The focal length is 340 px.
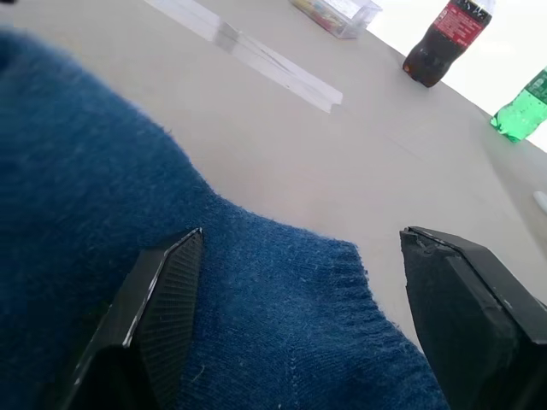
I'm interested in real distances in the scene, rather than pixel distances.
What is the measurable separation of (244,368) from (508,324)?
0.204 ft

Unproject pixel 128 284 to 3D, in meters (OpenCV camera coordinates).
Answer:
(-0.028, 0.016, 0.068)

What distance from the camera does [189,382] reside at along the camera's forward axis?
82mm

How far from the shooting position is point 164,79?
0.548ft

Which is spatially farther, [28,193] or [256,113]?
[256,113]

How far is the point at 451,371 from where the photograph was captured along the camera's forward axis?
70 mm

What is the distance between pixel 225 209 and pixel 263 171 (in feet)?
0.149

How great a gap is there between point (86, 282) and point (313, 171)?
0.124 m

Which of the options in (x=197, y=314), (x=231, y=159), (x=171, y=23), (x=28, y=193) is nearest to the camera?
(x=28, y=193)

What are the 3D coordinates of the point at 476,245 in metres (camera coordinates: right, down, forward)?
(0.047, 0.009, 0.077)

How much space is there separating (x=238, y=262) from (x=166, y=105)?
8.5 cm

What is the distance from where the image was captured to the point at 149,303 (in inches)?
2.53

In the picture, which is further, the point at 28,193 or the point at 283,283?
the point at 283,283

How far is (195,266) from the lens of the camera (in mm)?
93

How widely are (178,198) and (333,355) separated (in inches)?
2.56

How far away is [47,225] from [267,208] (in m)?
0.083

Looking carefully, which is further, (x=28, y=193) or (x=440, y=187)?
(x=440, y=187)

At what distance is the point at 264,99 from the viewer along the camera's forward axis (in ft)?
0.679

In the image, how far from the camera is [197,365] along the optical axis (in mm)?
86

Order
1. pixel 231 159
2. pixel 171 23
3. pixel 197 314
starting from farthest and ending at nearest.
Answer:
1. pixel 171 23
2. pixel 231 159
3. pixel 197 314

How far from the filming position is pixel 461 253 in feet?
0.245

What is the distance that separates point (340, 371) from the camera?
0.313 feet

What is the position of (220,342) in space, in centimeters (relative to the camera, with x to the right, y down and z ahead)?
(-1.3, 3.8, 9.2)
